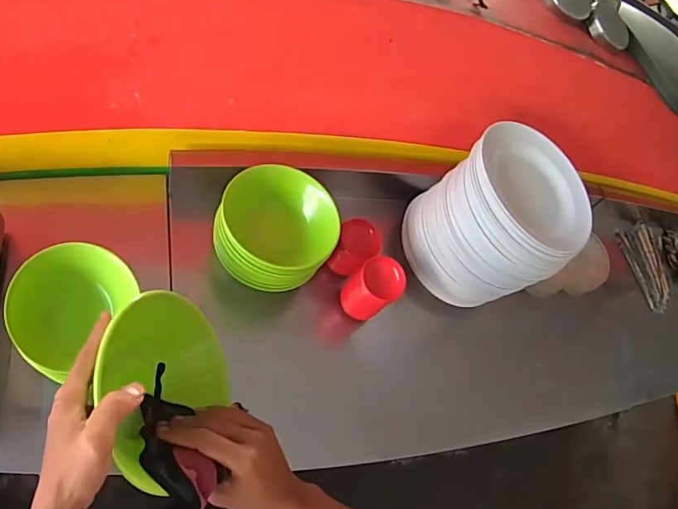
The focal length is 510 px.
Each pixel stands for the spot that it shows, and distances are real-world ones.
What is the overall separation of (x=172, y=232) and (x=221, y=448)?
49.0 centimetres

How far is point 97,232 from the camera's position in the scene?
786 mm

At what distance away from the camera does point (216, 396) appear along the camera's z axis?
0.463 metres

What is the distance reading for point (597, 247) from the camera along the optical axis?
102.7 centimetres

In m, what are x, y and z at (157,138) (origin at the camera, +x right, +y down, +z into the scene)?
(-0.281, -0.190, 0.756)

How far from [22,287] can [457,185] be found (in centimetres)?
63.1

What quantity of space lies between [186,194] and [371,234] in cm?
31.6

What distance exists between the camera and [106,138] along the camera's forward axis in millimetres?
742

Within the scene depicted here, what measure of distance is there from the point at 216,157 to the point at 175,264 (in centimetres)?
18.9

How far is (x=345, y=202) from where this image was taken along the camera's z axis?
3.537ft

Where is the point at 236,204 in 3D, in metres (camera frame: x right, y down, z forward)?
(-0.140, -0.070, 0.690)

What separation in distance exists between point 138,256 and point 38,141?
26.4 cm

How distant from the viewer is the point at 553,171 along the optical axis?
2.478 feet

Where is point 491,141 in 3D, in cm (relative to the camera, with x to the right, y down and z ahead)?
(23.6, -16.7, 72.2)

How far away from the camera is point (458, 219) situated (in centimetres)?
76.1

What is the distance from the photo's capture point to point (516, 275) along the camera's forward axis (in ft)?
2.501

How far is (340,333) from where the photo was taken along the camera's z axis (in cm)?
88.7
